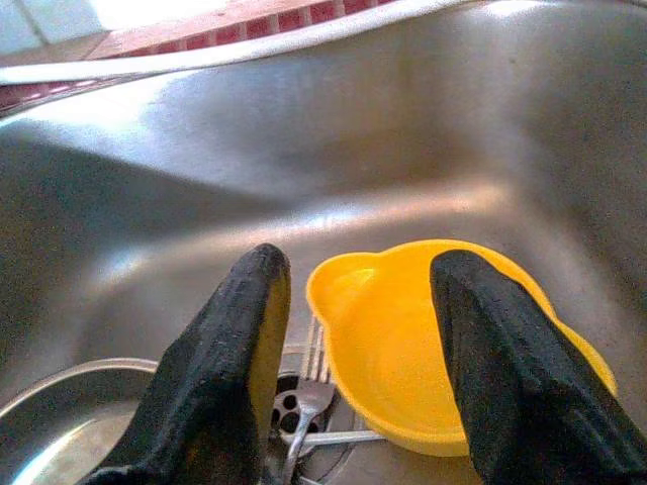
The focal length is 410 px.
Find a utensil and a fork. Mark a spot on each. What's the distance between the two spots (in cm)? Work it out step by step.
Utensil: at (369, 298), depth: about 23.2 cm
Fork: at (315, 388), depth: about 24.0 cm
Offset in the image plane: about 6.2 cm
Depth offset = 24.0 - 23.2 = 0.8 cm
Distance = sqrt(offset in the image plane^2 + depth offset^2) = sqrt(6.2^2 + 0.8^2) = 6.3 cm
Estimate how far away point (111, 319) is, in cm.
31.0
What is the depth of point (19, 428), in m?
0.212
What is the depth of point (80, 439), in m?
0.225
